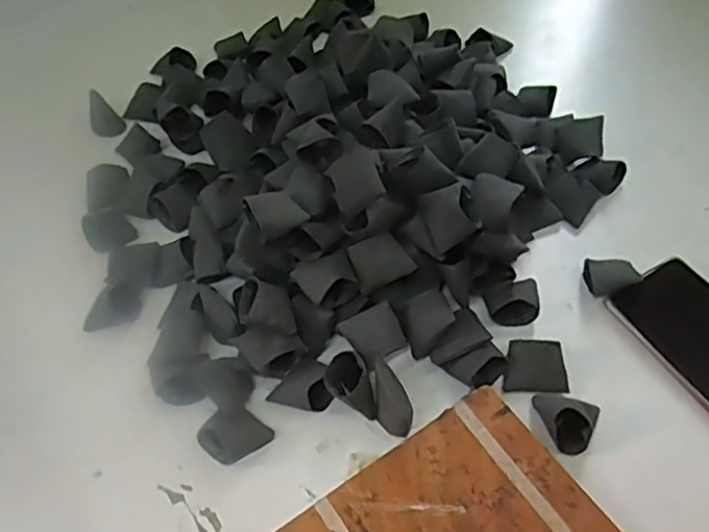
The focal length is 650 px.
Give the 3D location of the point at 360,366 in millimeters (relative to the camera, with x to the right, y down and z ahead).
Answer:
(4, 67, 437)

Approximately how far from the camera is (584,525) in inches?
15.23

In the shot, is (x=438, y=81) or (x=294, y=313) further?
(x=438, y=81)

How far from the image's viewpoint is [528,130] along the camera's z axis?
587 millimetres

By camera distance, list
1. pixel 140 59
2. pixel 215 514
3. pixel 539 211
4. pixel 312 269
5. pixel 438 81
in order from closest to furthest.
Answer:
pixel 215 514 → pixel 312 269 → pixel 539 211 → pixel 438 81 → pixel 140 59

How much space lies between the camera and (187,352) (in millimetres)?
456

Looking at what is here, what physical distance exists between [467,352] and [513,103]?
27.0 centimetres

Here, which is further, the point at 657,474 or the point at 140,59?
the point at 140,59

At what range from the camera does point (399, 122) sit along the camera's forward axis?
0.52 meters

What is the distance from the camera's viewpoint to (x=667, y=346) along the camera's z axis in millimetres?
449

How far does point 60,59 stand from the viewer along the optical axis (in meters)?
0.77

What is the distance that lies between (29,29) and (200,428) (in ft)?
2.07

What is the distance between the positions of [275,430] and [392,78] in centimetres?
30.4

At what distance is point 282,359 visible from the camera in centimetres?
44.5

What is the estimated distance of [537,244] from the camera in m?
0.53

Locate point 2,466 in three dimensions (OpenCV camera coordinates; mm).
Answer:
(-236, 134, 439)

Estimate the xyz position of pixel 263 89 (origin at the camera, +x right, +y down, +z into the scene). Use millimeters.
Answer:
(-82, -159, 589)

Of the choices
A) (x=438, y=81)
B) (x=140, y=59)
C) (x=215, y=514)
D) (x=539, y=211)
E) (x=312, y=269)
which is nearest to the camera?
(x=215, y=514)

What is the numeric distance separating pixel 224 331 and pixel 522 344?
210 millimetres

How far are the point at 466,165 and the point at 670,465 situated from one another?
251mm

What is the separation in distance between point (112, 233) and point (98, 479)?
207 millimetres

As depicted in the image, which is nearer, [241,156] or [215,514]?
[215,514]

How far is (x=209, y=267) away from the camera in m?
0.50
